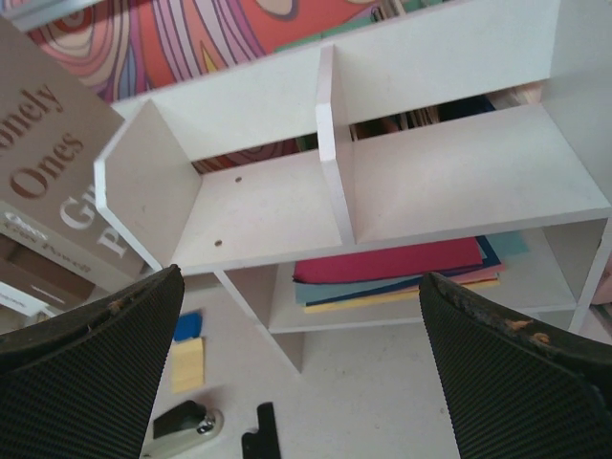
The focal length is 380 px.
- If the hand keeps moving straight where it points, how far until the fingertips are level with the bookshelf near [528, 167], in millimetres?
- 160 millimetres
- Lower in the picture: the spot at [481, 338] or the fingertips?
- the spot at [481, 338]
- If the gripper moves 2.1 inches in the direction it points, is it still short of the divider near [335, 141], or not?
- yes
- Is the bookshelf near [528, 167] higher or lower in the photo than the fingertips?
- higher
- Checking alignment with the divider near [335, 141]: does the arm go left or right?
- right
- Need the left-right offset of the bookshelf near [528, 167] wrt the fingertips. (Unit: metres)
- 0.184 metres right
